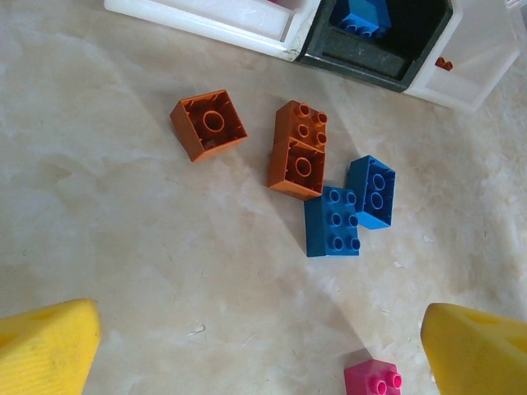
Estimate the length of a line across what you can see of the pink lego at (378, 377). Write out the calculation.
Real size ≈ 3.7 cm
Edges: (345, 377), (401, 377)
Size in pixels = 401 − 345 = 56 px
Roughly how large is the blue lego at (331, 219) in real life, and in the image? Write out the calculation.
Real size ≈ 4.6 cm
Edges: (330, 186), (333, 255)
Size in pixels = √((333 − 330)² + (255 − 186)²) = 69 px
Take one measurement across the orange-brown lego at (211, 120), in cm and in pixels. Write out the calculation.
Real size ≈ 3.7 cm
Edges: (177, 137), (234, 110)
Size in pixels = √((234 − 177)² + (137 − 110)²) = 63 px
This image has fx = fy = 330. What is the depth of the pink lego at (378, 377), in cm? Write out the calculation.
Distance = focal length × real size / size in pixels = 330 × 3.7 / 56 = 21.8 cm
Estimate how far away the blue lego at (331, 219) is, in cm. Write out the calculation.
Distance = focal length × real size / size in pixels = 330 × 4.6 / 69 = 22.0 cm
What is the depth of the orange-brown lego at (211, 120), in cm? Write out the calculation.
Distance = focal length × real size / size in pixels = 330 × 3.7 / 63 = 19.4 cm
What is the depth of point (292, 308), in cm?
21.1
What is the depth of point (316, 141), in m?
0.221
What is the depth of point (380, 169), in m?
0.255
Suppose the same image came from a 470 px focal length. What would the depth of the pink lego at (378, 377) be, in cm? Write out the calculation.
Distance = focal length × real size / size in pixels = 470 × 3.7 / 56 = 31.1 cm
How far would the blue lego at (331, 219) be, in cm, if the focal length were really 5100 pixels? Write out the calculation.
Distance = focal length × real size / size in pixels = 5100 × 4.6 / 69 = 340.0 cm
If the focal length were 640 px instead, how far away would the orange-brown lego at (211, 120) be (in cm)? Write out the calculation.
Distance = focal length × real size / size in pixels = 640 × 3.7 / 63 = 37.6 cm
